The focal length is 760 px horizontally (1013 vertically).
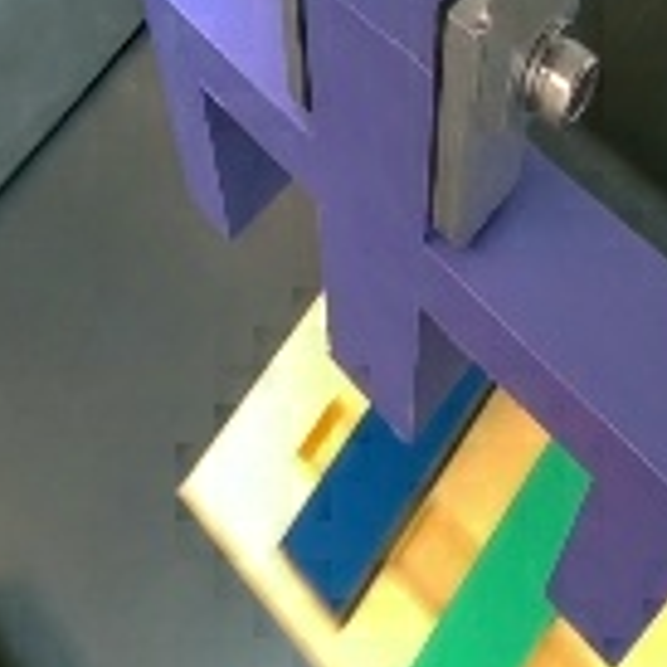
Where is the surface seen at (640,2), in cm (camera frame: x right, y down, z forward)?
(16.6, -13.4, 39.8)

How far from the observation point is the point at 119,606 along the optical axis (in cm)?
43.5

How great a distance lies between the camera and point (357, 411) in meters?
0.40

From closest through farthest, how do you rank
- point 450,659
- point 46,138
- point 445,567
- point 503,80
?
1. point 503,80
2. point 450,659
3. point 445,567
4. point 46,138

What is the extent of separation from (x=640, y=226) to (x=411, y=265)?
0.35 meters

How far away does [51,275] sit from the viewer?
502mm

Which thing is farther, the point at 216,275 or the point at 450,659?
the point at 216,275

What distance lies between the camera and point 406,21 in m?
0.13

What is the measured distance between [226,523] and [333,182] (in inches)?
9.69

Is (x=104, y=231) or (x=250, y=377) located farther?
(x=104, y=231)

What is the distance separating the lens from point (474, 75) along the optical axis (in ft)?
0.37

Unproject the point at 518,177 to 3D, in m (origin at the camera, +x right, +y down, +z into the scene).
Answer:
(0.038, -0.024, 0.153)

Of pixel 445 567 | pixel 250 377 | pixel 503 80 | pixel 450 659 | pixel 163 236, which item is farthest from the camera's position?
pixel 163 236

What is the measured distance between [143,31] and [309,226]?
0.587ft

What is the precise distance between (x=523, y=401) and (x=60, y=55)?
46.7 centimetres

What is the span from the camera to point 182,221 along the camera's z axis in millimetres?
501

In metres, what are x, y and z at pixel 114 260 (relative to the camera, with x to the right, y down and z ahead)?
(-0.143, -0.036, 0.499)

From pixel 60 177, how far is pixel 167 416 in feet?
0.52

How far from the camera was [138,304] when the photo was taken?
1.599ft

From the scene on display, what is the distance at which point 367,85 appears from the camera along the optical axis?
138 millimetres

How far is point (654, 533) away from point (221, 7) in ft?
0.42

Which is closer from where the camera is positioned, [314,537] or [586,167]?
[314,537]

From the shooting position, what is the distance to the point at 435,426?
358 millimetres
